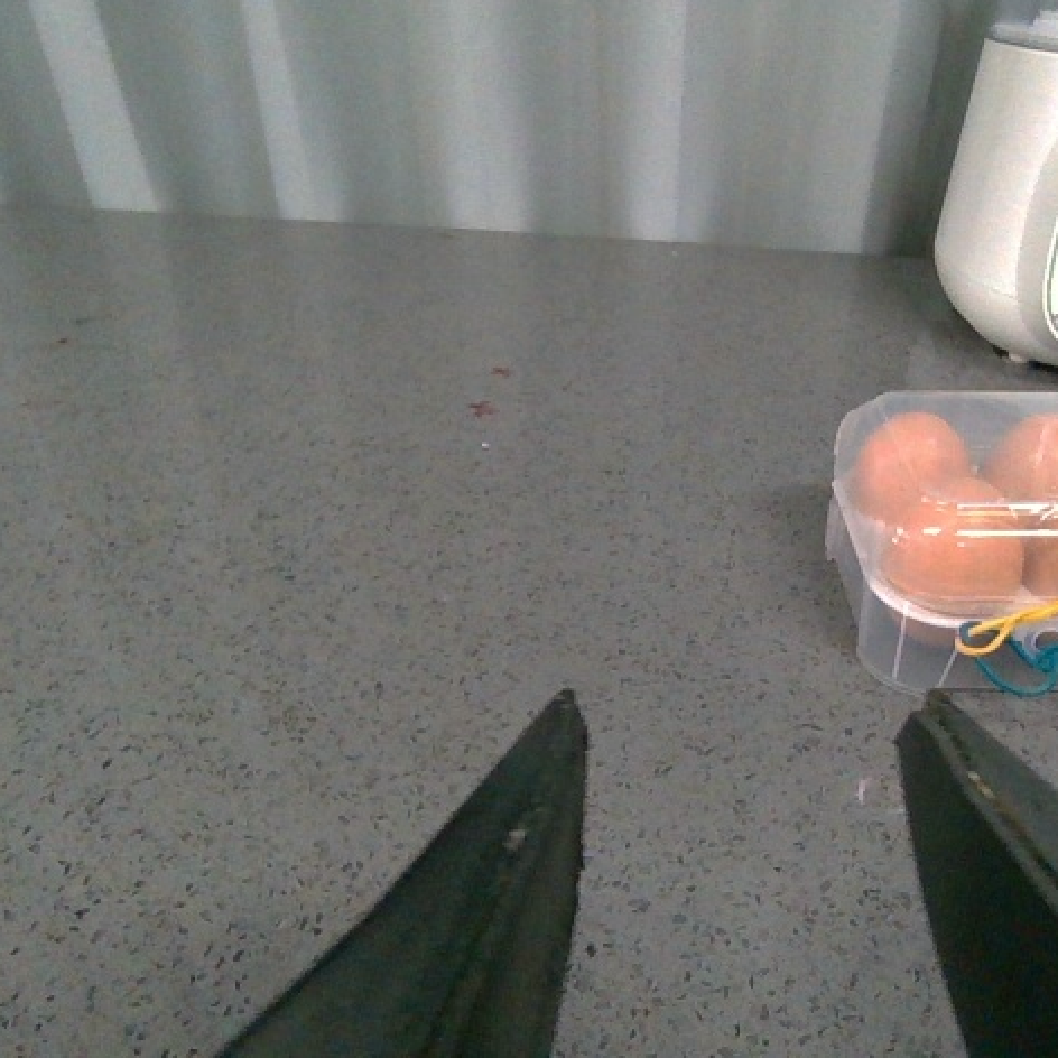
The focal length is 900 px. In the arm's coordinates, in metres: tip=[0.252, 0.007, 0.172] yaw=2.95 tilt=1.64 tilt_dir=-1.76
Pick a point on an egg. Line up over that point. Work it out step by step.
Egg: pixel (913, 451)
Going straight down, the gripper lands: below the image
Error right in the image ≈ 0.074 m
Error up in the image ≈ 0.187 m
Image right, in the arm's axes = (cos(yaw), sin(yaw)) = (cos(2.95), sin(2.95)) = (-0.982, 0.190)
Image up, in the arm's axes = (-sin(yaw), cos(yaw)) = (-0.190, -0.982)
Move = error right * image right + error up * image up = 0.074 * (-0.982, 0.190) + 0.187 * (-0.190, -0.982) = (-0.108, -0.170) m
New position = tip + move = (0.252, 0.007) + (-0.108, -0.170) = (0.144, -0.163) m
Length of the move = sqrt((-0.108)^2 + (-0.170)^2) = 0.201 m
Lined up already (within 0.02 m)? 0.201 >= 0.02, so no
